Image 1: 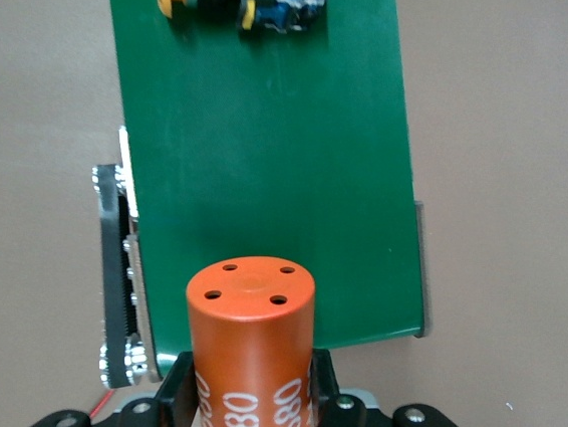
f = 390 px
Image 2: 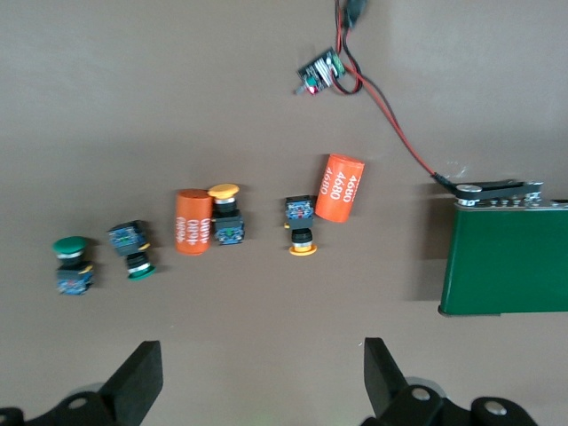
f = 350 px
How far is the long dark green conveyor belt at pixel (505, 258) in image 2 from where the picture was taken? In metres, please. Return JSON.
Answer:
{"estimate_m": 0.440}
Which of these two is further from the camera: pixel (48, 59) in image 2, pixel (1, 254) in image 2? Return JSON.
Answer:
{"estimate": "pixel (1, 254) in image 2"}
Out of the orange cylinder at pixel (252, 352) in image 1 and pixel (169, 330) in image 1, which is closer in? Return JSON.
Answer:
{"estimate": "orange cylinder at pixel (252, 352) in image 1"}
